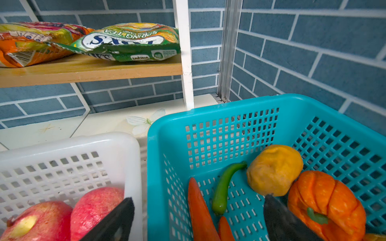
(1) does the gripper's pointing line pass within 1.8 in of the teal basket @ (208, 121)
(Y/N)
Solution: Y.
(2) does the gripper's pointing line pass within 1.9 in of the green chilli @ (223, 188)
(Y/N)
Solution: N.
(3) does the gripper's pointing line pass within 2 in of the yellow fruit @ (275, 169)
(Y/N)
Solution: N.
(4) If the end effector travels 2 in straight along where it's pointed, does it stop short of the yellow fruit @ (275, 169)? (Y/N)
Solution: Y.
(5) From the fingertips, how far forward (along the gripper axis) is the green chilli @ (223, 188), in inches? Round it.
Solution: 3
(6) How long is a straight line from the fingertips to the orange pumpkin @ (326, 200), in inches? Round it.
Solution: 6
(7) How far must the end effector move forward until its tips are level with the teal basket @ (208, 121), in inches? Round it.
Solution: 5
